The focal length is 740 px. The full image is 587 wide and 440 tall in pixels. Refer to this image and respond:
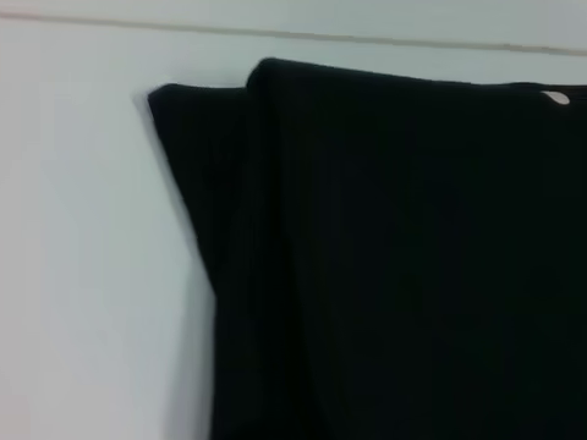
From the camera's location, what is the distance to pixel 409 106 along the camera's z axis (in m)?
0.311

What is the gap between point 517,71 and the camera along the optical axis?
0.414 meters

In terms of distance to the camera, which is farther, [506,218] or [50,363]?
[506,218]

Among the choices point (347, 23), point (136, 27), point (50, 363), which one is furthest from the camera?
point (347, 23)

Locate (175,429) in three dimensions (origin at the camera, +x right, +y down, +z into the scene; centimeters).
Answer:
(-3.5, 6.2, 21.8)

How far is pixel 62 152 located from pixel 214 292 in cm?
7.4

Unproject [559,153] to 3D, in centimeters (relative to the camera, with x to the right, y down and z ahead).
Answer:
(11.6, -2.9, 33.4)

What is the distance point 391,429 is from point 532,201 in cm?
13.1

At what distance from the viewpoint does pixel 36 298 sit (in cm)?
22.5

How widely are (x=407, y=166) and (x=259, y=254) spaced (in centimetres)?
7.8

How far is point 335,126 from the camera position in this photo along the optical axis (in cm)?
28.0

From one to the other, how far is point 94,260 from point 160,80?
0.092 meters

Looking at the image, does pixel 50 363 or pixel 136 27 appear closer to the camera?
pixel 50 363

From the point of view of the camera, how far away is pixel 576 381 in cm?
26.5

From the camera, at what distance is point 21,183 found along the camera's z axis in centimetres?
24.6

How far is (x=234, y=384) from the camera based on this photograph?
219mm

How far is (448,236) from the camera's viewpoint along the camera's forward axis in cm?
28.0

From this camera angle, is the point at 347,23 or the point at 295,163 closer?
the point at 295,163

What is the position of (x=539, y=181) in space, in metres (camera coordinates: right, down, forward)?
(0.103, -0.016, 0.318)

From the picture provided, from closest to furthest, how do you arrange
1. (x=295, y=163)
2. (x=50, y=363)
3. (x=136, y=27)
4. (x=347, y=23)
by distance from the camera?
(x=50, y=363) < (x=295, y=163) < (x=136, y=27) < (x=347, y=23)

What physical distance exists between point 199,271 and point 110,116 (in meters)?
0.072

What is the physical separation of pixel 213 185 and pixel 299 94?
4.8 centimetres

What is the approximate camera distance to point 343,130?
28.1cm
